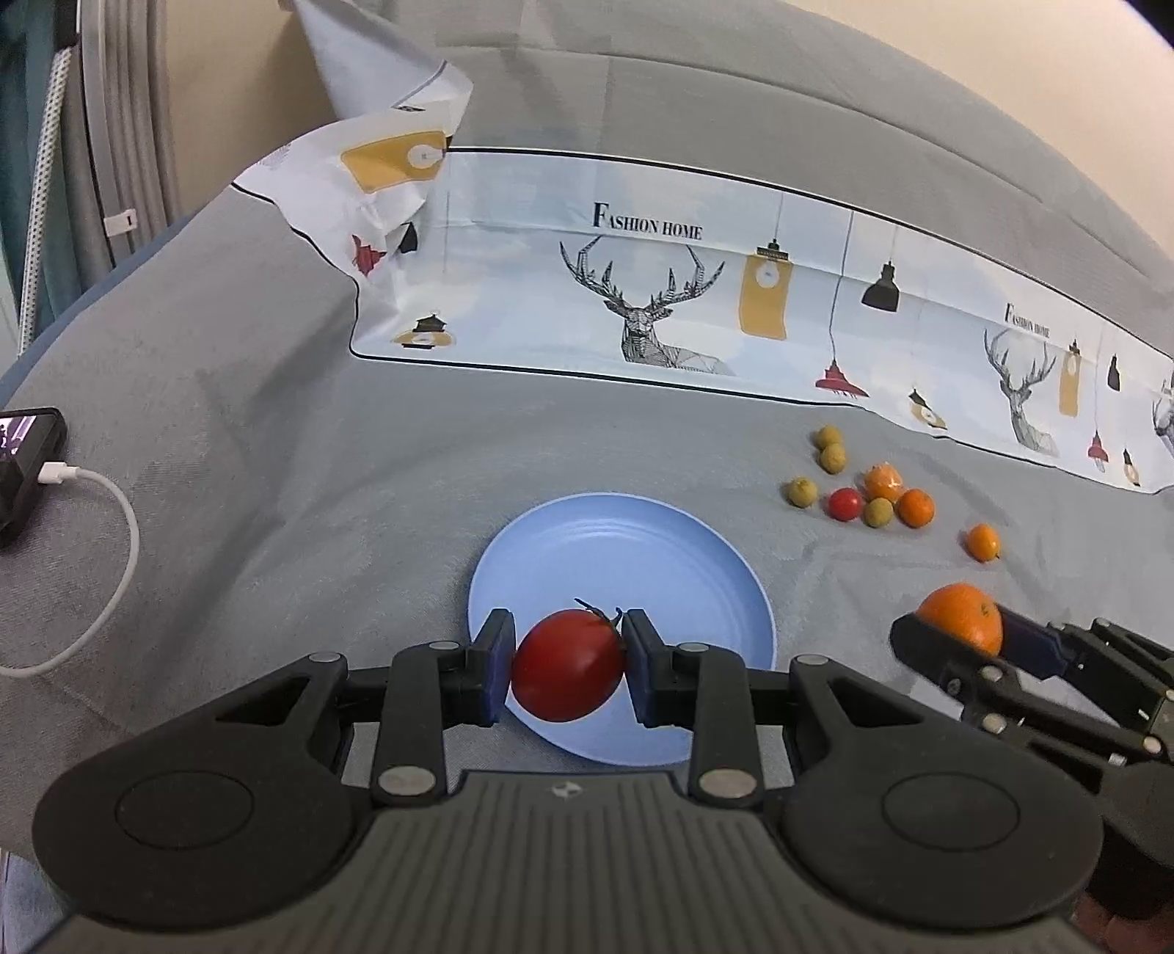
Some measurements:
Ignore everything else; how wide is the red tomato at (569, 664)? Roughly is fine. Write numbers in words.

Thirty-one millimetres.

I need the actual distance from the round yellow-green fruit at (800, 492) to the red tomato at (569, 664), not the on-screen one. Roughly is fine. Write numbers in words.

Three hundred seventy-one millimetres.

